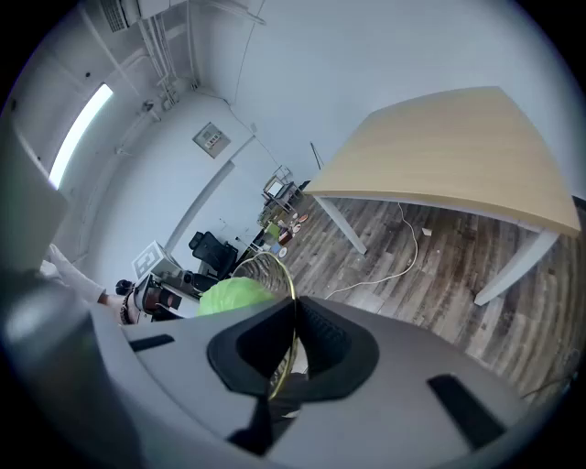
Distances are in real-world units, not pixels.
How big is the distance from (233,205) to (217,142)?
121.4 cm

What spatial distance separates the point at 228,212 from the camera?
2.53 metres

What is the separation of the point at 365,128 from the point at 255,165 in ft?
7.22

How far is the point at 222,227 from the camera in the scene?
255.7cm

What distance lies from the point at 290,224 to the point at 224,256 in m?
1.31

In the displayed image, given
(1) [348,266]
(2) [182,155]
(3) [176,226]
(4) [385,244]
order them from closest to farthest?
(4) [385,244] < (1) [348,266] < (2) [182,155] < (3) [176,226]

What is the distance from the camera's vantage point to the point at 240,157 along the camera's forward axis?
7.469 ft

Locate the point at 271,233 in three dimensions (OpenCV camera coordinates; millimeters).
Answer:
(-381, 8, 2239)

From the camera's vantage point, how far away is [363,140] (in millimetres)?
620

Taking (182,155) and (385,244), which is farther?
(182,155)

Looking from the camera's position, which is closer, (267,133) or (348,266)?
(348,266)

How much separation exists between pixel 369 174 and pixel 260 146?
2554 mm

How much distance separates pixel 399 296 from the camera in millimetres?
693

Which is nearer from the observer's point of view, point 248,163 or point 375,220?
point 375,220

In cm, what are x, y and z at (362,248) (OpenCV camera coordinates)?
(52.0, 12.4, 100.3)

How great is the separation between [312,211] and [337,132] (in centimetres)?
106.1

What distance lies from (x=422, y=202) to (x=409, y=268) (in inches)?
27.18

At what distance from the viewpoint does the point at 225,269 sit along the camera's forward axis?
2.03 metres

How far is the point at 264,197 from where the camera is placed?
2.60 m

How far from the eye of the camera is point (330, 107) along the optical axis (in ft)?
3.46

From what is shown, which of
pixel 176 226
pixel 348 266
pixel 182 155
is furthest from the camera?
pixel 176 226

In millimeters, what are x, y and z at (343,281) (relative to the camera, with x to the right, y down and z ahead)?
(393, 394, 1040)

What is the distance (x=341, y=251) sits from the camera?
48.11 inches
